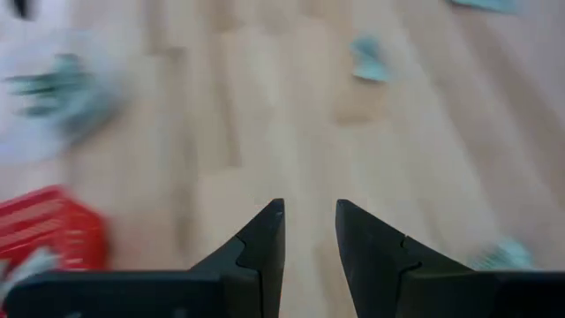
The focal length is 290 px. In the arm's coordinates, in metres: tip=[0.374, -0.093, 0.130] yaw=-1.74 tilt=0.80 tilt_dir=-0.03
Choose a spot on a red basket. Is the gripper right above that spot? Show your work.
Red basket: pixel (46, 220)
Spot straight below the gripper: (322, 254)
Gap right in the picture ≈ -0.223 m
Gap up in the picture ≈ 0.028 m
Picture right, in the arm's axes = (cos(yaw), sin(yaw)) = (cos(-1.74), sin(-1.74)) = (-0.168, -0.986)
Picture up, in the arm's axes = (-sin(yaw), cos(yaw)) = (0.986, -0.168)
Move = gap right * picture right + gap up * picture up = -0.223 * (-0.168, -0.986) + 0.028 * (0.986, -0.168) = (0.065, 0.215) m
Goal = tip + move = (0.374, -0.093) + (0.065, 0.215) = (0.439, 0.122) m
Length of the move = sqrt(0.065^2 + 0.215^2) = 0.225 m
Lined up (within 0.02 m)? 0.225 >= 0.02, so no
